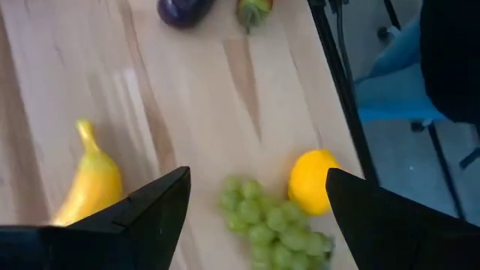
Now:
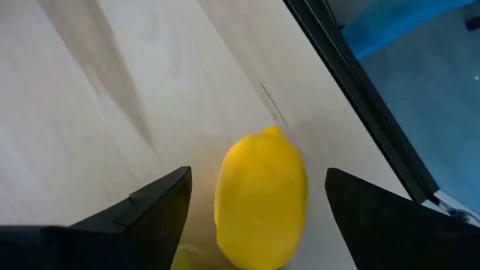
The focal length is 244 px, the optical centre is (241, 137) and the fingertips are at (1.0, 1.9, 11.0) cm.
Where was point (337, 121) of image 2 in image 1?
[348, 158]
